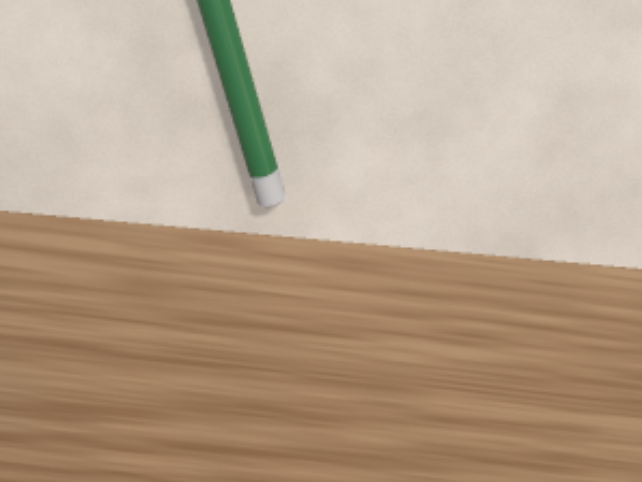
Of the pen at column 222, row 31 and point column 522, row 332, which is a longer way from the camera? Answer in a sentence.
Of the pen at column 222, row 31 and point column 522, row 332, the more distant from the viewpoint is point column 522, row 332.
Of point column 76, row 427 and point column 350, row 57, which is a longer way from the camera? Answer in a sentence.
Of point column 76, row 427 and point column 350, row 57, the more distant from the viewpoint is point column 76, row 427.
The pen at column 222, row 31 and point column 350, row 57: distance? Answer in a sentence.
A straight line from the pen at column 222, row 31 to point column 350, row 57 would be 47 mm long.
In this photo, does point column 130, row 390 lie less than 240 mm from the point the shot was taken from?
No.
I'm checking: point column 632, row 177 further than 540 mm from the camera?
No.
